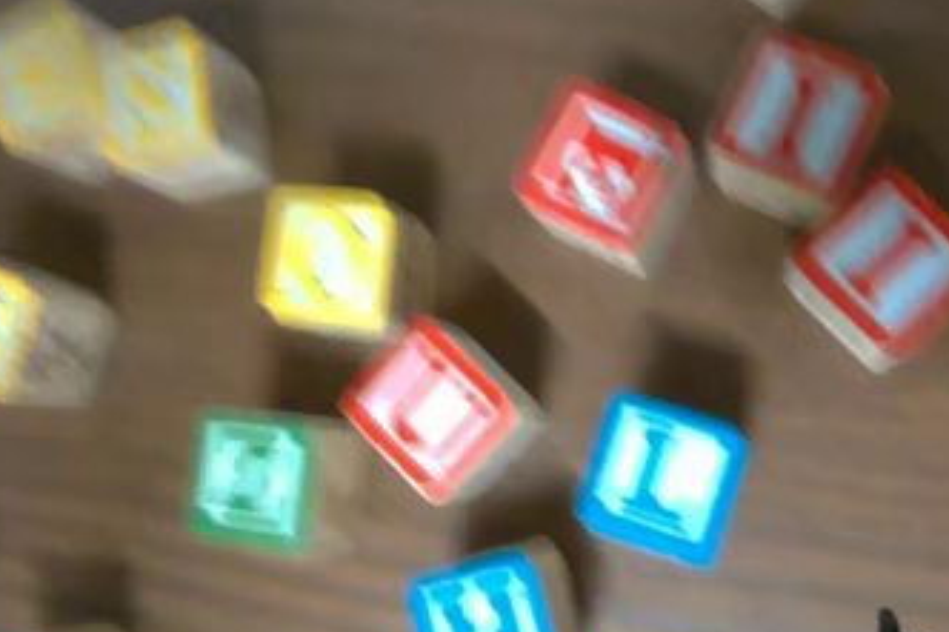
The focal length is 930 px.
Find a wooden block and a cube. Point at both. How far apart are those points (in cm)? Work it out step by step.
Wooden block: at (604, 181), depth ≈ 20.9 cm
Cube: at (667, 464), depth ≈ 20.3 cm
Offset in the image plane ≈ 6.5 cm
Depth offset = 20.9 − 20.3 = 0.6 cm
Distance = √(offset in the image plane² + depth offset²) = √(6.5² + 0.6²) = 6.5 cm
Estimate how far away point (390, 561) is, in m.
0.245
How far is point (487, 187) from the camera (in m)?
0.246
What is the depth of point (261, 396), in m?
0.254
